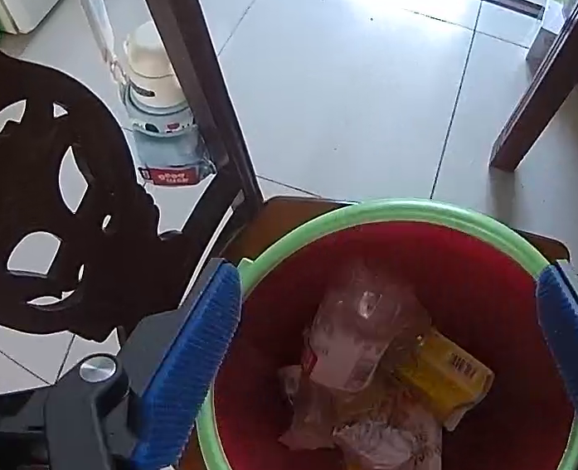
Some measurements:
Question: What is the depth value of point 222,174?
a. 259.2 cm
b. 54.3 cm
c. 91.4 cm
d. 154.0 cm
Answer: b.

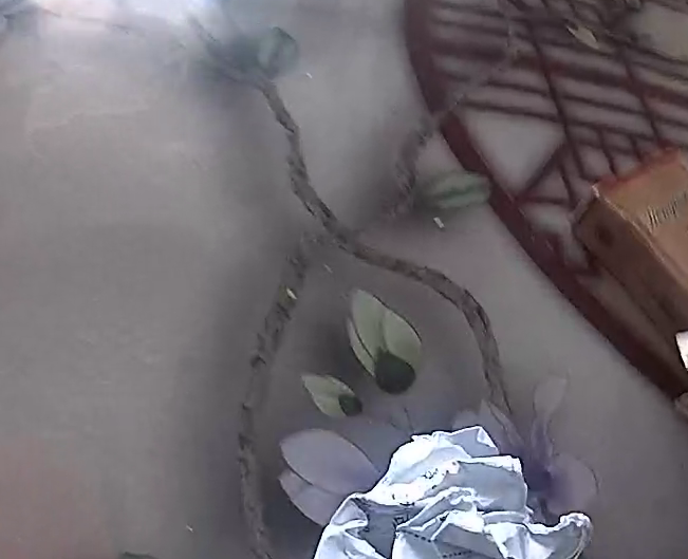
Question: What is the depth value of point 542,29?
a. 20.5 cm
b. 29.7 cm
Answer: b.

